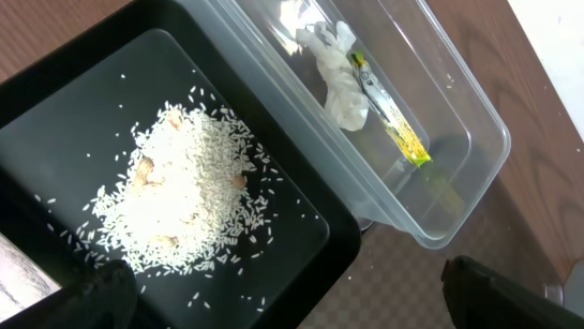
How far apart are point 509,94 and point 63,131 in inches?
20.01

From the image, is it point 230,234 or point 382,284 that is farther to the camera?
point 382,284

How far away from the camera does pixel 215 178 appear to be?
0.299 meters

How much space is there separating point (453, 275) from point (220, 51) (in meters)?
0.231

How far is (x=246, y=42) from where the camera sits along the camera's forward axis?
0.729ft

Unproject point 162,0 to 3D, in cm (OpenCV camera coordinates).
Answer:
(-9.7, -12.3, 25.5)

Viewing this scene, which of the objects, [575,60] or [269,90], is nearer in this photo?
[269,90]

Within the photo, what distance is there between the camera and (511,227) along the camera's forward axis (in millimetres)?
451

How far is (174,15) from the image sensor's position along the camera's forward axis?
26.6 cm

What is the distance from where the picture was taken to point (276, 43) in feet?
1.071

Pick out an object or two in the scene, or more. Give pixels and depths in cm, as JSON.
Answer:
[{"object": "tub", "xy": [477, 121], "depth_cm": 30.6}, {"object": "rice", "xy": [182, 202], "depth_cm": 28.7}, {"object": "black tray", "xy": [39, 121], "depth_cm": 24.9}, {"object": "paper scrap", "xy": [332, 68], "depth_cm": 31.4}]

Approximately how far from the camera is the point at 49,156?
0.825ft

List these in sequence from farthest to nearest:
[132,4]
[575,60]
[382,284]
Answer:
[575,60], [382,284], [132,4]

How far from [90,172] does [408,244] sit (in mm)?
316

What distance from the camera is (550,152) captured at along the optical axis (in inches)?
19.29

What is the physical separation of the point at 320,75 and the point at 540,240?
1.267 feet

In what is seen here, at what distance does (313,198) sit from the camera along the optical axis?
0.330 metres

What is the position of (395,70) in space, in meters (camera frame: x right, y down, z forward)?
(0.100, -0.091, 0.335)
